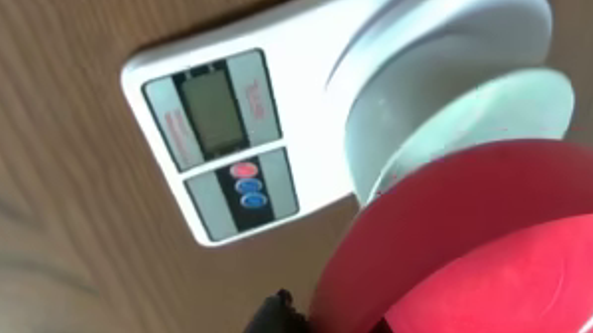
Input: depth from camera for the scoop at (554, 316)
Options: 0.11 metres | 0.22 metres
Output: 0.11 metres
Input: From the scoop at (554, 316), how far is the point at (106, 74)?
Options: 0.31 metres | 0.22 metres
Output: 0.22 metres
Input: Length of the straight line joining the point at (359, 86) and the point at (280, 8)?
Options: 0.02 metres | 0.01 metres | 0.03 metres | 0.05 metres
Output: 0.05 metres
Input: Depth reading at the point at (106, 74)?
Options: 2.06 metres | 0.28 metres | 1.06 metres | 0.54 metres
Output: 0.28 metres
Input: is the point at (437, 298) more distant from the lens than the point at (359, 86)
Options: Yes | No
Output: No
